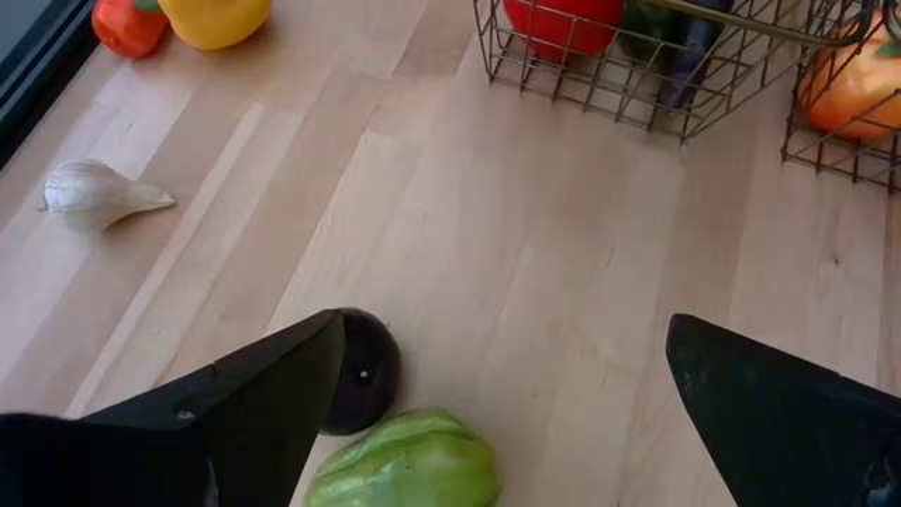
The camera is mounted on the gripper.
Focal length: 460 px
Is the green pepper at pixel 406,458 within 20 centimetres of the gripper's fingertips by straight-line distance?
Yes
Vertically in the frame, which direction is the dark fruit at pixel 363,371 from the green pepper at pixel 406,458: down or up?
up
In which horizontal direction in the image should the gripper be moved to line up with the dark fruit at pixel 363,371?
left
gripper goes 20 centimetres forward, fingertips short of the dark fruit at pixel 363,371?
No
